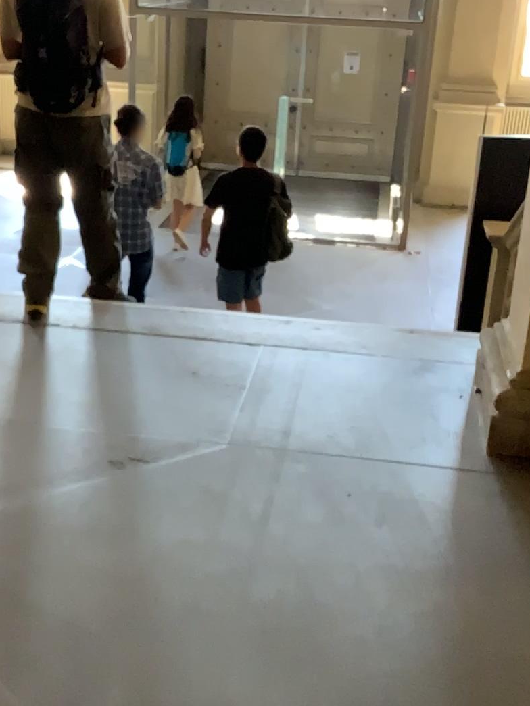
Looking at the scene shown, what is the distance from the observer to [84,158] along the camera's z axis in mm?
4680

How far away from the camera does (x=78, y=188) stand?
15.5ft

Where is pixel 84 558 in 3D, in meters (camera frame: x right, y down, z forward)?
(-0.47, 0.54, 2.84)

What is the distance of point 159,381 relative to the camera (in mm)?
4036

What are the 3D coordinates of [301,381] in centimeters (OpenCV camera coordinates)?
(14, 11, 412)

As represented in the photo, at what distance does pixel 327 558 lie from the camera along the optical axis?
9.55 feet

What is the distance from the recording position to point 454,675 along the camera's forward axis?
8.09 ft

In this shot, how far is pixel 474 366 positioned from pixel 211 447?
1.25m

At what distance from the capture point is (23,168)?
15.4 ft

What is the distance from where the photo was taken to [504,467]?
349cm

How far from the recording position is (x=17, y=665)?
94.0 inches

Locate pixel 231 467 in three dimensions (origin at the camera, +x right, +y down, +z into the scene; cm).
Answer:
(-11, 36, 340)

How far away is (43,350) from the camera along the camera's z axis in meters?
4.26
